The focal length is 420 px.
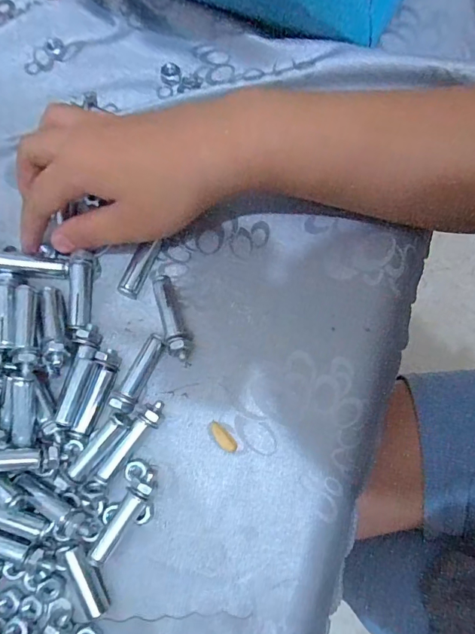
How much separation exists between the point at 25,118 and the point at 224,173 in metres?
0.19

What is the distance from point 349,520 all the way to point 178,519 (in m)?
0.10

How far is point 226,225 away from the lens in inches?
11.69

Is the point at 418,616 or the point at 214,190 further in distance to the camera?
the point at 418,616

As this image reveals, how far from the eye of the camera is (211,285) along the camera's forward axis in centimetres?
28.4

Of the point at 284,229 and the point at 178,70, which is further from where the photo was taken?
the point at 178,70

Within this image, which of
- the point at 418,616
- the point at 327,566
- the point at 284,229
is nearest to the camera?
the point at 327,566

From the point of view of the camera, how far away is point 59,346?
0.824 ft

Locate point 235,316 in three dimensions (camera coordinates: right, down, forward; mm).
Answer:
(0, 2, 274)

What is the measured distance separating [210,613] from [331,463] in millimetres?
108

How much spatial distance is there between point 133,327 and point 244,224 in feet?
0.32

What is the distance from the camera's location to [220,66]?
1.126 feet

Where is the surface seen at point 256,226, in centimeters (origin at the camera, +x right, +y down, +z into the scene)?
(1.4, -5.6, 29.4)

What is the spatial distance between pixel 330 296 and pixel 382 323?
0.120 feet

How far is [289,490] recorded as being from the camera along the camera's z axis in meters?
0.23

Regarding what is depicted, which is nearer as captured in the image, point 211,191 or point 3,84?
point 211,191

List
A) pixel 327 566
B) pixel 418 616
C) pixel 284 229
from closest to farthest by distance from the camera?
pixel 327 566
pixel 284 229
pixel 418 616

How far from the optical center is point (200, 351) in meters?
0.27

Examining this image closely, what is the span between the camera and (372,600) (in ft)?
1.28

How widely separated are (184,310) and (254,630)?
0.634ft

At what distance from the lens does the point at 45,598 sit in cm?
21.6

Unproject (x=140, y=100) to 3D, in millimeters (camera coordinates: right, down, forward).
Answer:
(-66, -146, 340)

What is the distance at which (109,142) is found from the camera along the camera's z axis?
0.803 ft
